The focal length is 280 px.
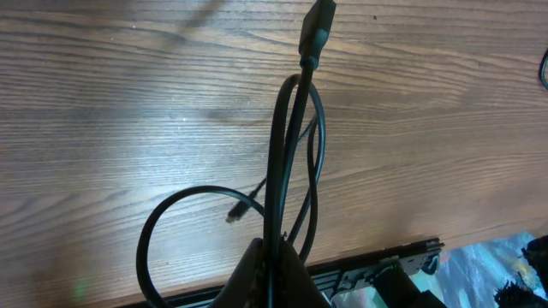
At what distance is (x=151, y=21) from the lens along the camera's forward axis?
0.218 m

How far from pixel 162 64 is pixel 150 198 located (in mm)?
150

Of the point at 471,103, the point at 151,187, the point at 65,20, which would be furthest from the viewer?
the point at 471,103

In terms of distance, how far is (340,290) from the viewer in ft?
1.679

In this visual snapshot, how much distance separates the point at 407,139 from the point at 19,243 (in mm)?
473

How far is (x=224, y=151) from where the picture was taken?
0.304m

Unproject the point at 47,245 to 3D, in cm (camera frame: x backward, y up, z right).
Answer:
(-29.6, -9.8, -24.5)

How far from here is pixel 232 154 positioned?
31.0 cm

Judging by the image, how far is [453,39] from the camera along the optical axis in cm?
32.0

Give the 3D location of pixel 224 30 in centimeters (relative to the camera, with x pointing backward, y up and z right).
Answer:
(-23.8, 10.7, -4.3)

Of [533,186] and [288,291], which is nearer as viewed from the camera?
[288,291]

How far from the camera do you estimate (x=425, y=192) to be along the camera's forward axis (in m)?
0.477

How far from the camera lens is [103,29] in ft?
0.691

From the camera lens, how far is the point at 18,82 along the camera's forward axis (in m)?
0.211

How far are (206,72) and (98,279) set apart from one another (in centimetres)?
29.6

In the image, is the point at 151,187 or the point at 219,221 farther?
the point at 219,221

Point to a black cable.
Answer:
(278, 146)

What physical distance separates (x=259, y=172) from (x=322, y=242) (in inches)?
7.81
